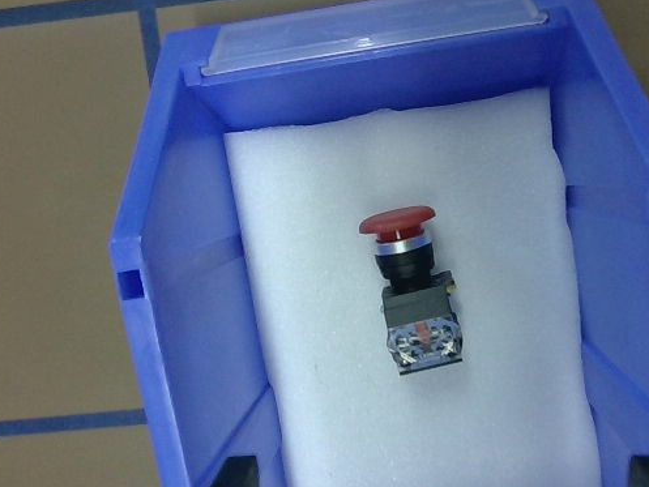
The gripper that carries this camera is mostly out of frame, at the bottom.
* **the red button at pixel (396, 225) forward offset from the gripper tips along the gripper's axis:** 13.0 centimeters
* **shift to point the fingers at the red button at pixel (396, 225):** 1.6 centimeters to the left / 5.5 centimeters up
